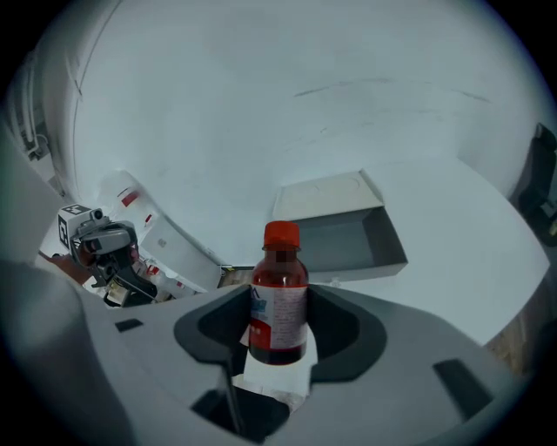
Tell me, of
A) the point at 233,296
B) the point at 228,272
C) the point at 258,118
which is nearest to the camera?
the point at 233,296

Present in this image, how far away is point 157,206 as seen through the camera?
2.056 feet

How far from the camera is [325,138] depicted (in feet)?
1.110

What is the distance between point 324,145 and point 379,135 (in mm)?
179

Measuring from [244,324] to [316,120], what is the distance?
17.40 inches

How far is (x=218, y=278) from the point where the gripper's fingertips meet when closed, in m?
1.241

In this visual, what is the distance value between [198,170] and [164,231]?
1.721ft

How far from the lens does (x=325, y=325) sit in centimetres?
6.9

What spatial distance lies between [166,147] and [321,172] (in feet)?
1.994

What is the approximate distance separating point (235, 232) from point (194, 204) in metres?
0.265

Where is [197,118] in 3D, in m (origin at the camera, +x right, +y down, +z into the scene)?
(-0.263, -0.337, 0.318)

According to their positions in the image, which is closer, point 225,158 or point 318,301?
point 318,301

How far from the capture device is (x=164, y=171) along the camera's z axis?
465 millimetres

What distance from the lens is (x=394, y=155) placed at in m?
0.327

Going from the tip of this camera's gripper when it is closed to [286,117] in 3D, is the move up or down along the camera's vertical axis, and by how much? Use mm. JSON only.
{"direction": "up", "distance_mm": 344}

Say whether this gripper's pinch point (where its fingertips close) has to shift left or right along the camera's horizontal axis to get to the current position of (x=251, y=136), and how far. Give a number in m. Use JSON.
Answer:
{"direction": "left", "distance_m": 0.076}

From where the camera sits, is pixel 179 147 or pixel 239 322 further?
pixel 179 147

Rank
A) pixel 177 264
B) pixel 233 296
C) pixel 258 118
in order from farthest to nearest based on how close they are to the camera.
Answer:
1. pixel 177 264
2. pixel 258 118
3. pixel 233 296

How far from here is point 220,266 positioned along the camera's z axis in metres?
1.141

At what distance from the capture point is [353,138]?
0.324 meters

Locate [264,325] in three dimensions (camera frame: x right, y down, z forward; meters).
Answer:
(-0.011, 0.075, 0.081)

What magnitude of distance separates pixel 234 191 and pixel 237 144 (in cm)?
19.7

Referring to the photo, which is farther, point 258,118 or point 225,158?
point 225,158

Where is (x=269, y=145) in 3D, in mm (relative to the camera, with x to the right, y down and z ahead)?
(-31, -236, 372)

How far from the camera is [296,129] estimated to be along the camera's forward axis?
32.9 cm

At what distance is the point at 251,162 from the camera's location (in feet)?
1.380

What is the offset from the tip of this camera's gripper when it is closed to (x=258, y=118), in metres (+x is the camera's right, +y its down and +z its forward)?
(-0.054, -0.347, 0.209)
